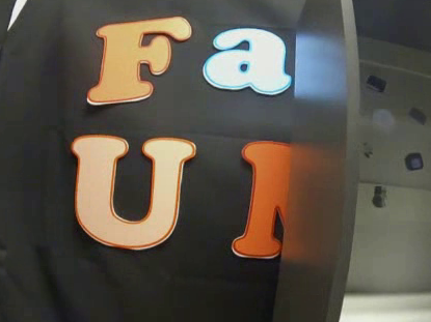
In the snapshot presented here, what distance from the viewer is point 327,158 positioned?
1.334 feet

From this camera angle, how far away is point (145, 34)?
0.941 m

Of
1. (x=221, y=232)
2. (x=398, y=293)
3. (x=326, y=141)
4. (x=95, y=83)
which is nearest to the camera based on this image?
(x=326, y=141)

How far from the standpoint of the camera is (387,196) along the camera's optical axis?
2.010 feet

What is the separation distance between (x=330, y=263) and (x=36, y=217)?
81.0 centimetres

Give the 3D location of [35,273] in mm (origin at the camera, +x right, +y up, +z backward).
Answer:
(-522, -351, -802)

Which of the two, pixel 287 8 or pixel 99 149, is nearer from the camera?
pixel 99 149

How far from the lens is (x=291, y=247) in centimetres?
56.4

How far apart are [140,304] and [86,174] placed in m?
0.418

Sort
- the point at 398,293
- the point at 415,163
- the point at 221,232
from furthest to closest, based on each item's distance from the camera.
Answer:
1. the point at 221,232
2. the point at 415,163
3. the point at 398,293

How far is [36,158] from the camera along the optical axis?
0.854 metres

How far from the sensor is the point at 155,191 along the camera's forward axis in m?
0.821

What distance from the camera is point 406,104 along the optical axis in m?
0.658

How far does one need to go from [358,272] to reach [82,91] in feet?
2.900

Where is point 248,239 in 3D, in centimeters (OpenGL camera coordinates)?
(8.0, -21.3, -77.0)

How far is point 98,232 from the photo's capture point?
81.3cm

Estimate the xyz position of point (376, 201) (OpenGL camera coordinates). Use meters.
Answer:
(0.326, -0.085, -0.612)

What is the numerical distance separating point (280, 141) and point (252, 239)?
0.948ft

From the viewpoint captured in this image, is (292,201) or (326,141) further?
(292,201)

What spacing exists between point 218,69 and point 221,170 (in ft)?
1.082

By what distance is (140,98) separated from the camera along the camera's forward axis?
882 mm

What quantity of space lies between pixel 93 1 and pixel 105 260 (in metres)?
0.947

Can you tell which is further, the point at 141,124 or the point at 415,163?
the point at 141,124
